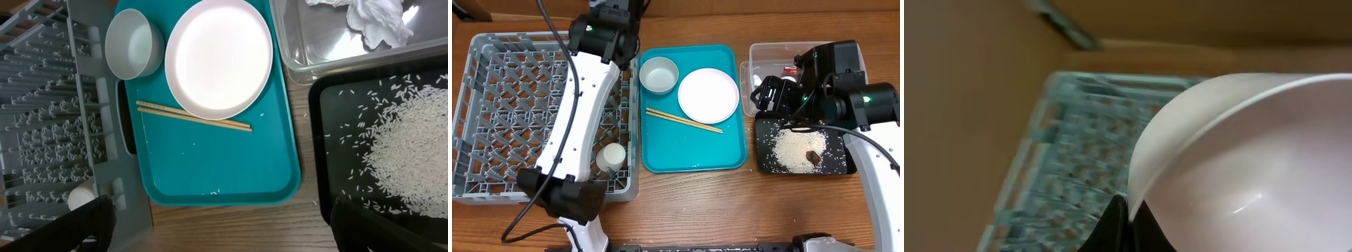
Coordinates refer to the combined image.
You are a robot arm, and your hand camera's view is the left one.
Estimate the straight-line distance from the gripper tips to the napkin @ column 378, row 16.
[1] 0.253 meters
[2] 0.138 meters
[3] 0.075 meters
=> 1
